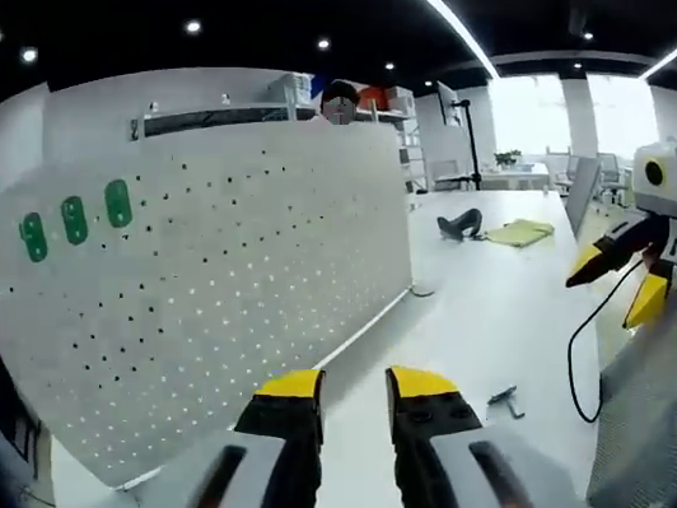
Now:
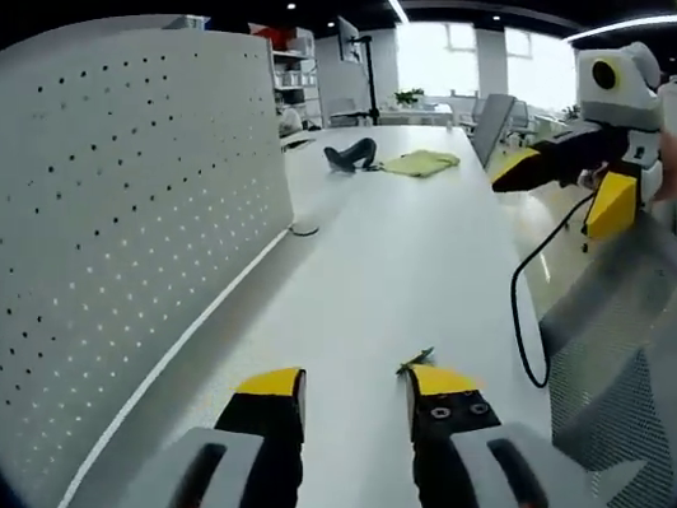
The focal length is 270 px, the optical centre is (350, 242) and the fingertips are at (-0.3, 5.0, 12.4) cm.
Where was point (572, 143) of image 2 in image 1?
[626, 236]
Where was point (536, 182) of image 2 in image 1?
[598, 274]
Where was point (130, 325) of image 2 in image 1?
[247, 353]
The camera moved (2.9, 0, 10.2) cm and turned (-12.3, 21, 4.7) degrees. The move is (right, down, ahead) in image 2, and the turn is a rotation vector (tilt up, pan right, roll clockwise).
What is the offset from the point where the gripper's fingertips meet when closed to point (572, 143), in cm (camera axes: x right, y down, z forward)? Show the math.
Same point in image 1: (626, 236)
Lens distortion: too large to triangulate
Estimated depth ≈ 14.3 cm
Right of the camera ≈ 17.0 cm
Down from the camera ≈ -7.6 cm
Offset = (right, down, depth) - fingertips = (17.0, -7.6, 14.3) - (-0.3, 5.0, 12.4) = (17.3, -12.6, 1.9) cm
Is that point where the fingertips would close? no
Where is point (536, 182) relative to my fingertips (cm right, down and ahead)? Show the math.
Same point in image 1: (598, 274)
Lens distortion: too large to triangulate
Estimated depth ≈ 15.7 cm
Right of the camera ≈ 13.4 cm
Down from the camera ≈ -4.3 cm
Offset = (right, down, depth) - fingertips = (13.4, -4.3, 15.7) - (-0.3, 5.0, 12.4) = (13.7, -9.3, 3.3) cm
Is that point where the fingertips would close? no
